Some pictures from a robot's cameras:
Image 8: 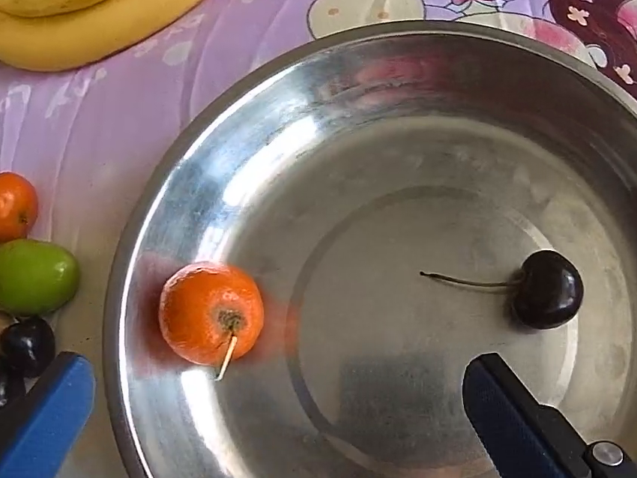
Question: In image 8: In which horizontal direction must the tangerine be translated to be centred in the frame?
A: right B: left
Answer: A

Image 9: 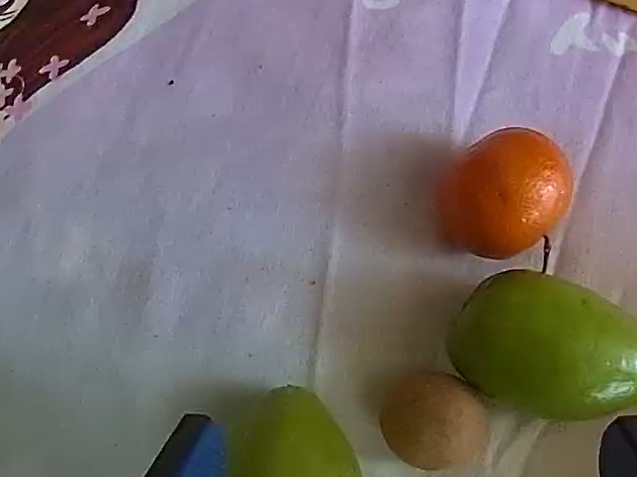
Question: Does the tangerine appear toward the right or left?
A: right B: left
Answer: A

